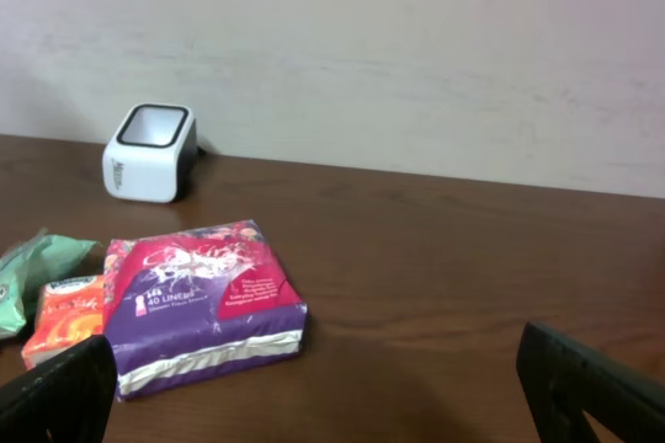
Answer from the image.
1. To move the green packet at (42, 260) away from the middle of the image, do I slide it left or right?
Left.
2. If the gripper needs to reach the green packet at (42, 260), does it go right or left from the camera's viewpoint?
Left.
